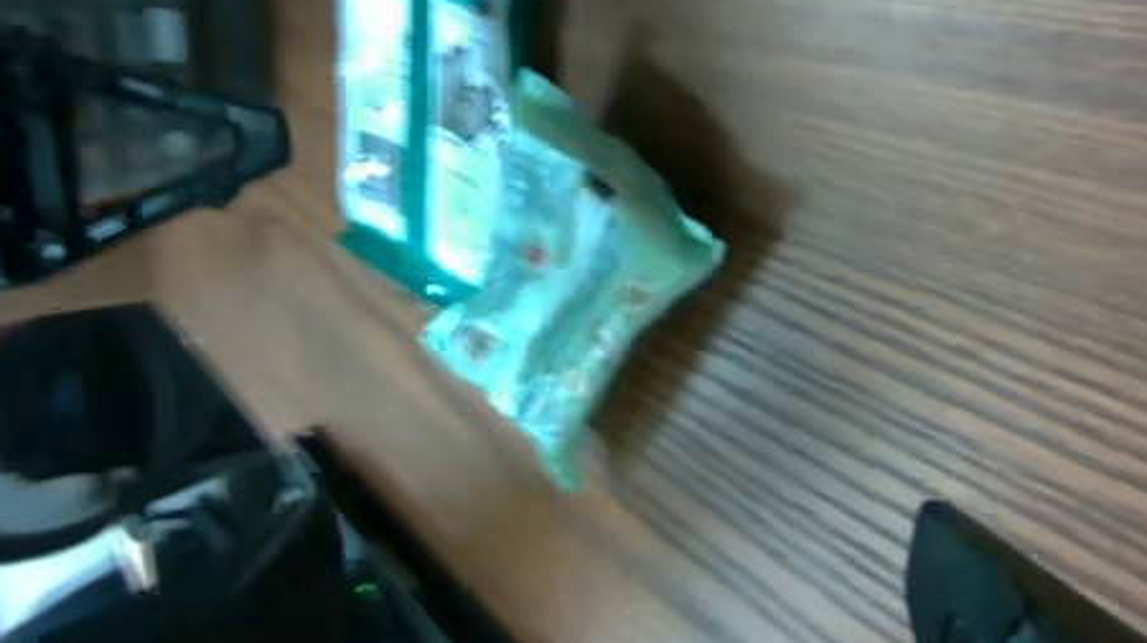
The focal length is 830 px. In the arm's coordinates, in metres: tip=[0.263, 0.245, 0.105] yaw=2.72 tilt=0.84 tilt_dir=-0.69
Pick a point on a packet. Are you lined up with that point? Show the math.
Packet: at (583, 278)
Going straight down, the gripper lands at: (1035, 321)
Error right in the image ~ -0.116 m
Error up in the image ~ -0.010 m (measured parallel to the ground, though from here the point appears above the landing spot)
Image right, in the arm's axes = (cos(yaw), sin(yaw)) = (cos(2.72), sin(2.72)) = (-0.912, 0.409)
Image up, in the arm's axes = (-sin(yaw), cos(yaw)) = (-0.409, -0.912)
Move = error right * image right + error up * image up = -0.116 * (-0.912, 0.409) + (-0.010) * (-0.409, -0.912) = (0.110, -0.038) m
Goal = tip + move = (0.263, 0.245) + (0.110, -0.038) = (0.373, 0.207) m
Length of the move = sqrt(0.110**2 + (-0.038)**2) = 0.116 m
Lined up (within 0.02 m)? 0.116 >= 0.02, so no
